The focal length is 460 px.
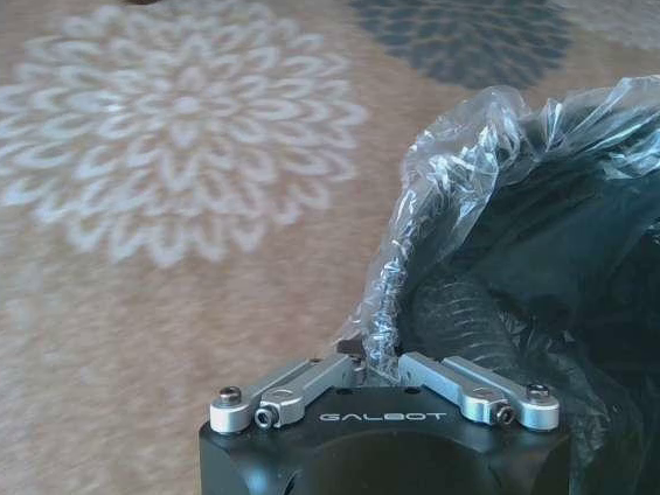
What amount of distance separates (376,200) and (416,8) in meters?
0.38

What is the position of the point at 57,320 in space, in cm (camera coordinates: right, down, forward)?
(-25.9, 7.0, 44.5)

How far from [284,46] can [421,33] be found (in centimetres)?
21.6

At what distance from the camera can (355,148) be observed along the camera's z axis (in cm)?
58.4

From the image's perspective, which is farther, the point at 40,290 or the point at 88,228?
the point at 88,228

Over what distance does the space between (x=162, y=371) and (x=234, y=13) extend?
1.687ft

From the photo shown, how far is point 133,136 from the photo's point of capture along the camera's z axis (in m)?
0.55

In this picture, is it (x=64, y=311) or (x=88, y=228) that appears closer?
(x=64, y=311)

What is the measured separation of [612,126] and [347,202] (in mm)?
377

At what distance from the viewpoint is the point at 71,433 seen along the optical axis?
1.326 feet

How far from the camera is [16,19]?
61.2 cm

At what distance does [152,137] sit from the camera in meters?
0.55

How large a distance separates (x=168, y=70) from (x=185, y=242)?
10.08 inches

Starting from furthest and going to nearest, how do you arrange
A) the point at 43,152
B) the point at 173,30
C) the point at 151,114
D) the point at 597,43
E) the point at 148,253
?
1. the point at 597,43
2. the point at 173,30
3. the point at 151,114
4. the point at 43,152
5. the point at 148,253

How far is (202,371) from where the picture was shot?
1.444ft

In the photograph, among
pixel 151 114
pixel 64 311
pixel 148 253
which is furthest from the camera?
pixel 151 114

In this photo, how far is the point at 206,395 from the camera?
43.1 centimetres

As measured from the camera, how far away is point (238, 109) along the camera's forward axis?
0.59 m

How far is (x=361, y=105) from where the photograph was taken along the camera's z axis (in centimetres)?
61.9

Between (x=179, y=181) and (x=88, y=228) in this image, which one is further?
(x=179, y=181)

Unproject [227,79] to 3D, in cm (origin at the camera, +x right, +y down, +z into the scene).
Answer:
(-13.5, -22.2, 60.9)

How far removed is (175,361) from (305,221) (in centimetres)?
20.1

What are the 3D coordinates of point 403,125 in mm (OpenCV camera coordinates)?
(99, -163, 612)
